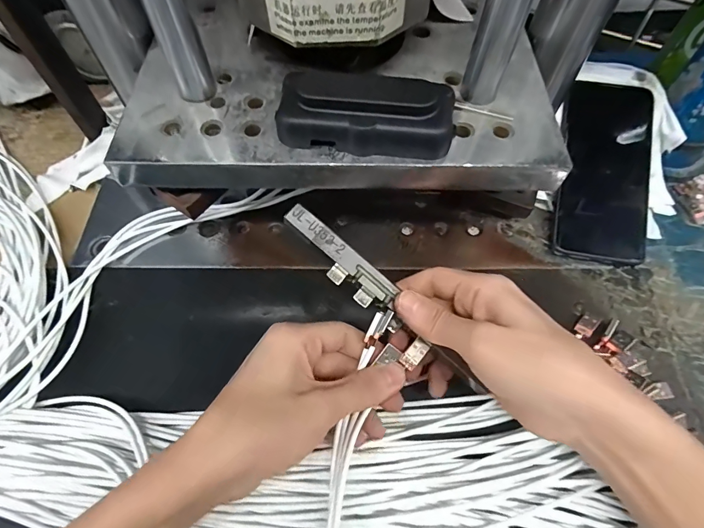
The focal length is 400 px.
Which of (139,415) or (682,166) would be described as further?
(682,166)

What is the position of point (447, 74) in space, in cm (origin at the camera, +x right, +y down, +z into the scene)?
(6.7, -13.2, 28.1)

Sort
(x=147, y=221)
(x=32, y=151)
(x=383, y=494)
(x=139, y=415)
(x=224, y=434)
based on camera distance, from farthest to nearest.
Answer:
(x=32, y=151) > (x=147, y=221) > (x=139, y=415) > (x=383, y=494) > (x=224, y=434)

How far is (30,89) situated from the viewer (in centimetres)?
44.0

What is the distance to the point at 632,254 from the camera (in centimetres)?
34.3

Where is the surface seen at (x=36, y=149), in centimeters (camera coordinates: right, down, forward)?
(-34.7, -12.6, 43.4)

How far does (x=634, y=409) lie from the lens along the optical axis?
19.7 centimetres

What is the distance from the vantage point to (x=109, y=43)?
0.971 feet

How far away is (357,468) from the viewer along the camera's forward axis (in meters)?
0.24

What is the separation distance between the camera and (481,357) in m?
0.22

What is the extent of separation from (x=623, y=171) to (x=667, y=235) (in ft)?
0.23

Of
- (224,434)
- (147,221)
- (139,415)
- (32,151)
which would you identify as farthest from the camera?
(32,151)

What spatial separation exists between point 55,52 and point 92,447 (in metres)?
0.31

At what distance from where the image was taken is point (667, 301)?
0.33 metres

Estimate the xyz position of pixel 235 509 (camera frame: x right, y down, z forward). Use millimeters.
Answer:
(-69, 147, 237)

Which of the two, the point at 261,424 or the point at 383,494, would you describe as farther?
the point at 383,494

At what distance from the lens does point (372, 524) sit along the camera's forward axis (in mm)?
233

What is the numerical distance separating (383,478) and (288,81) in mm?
250

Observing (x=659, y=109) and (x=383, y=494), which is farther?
(x=659, y=109)

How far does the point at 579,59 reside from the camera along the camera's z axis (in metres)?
0.31

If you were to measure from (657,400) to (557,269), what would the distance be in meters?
0.12

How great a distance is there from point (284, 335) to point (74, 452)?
0.500ft

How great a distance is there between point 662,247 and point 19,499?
513 mm
